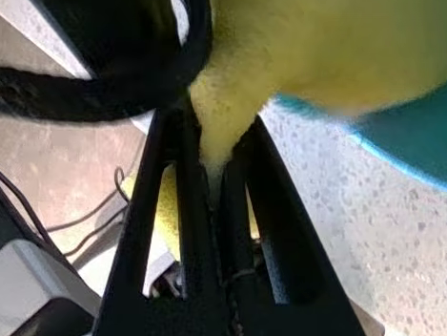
which of the point at (411, 206) and the point at (27, 242) does the camera see from farther away
Use a full sentence.
Answer: Ranking the point at (411, 206) and the point at (27, 242) by depth, the farther comes out as the point at (27, 242).
What's the as-the-crow-flies distance from the point at (38, 331) to the point at (411, 206)? Use a full sentence.
Answer: The 3D distance between the point at (38, 331) and the point at (411, 206) comes to 27.1 centimetres.
Which is farther away in this picture, the point at (211, 248) or the point at (42, 155)? Use a full sentence.
Answer: Between the point at (42, 155) and the point at (211, 248), the one that lies farther from the camera is the point at (42, 155).
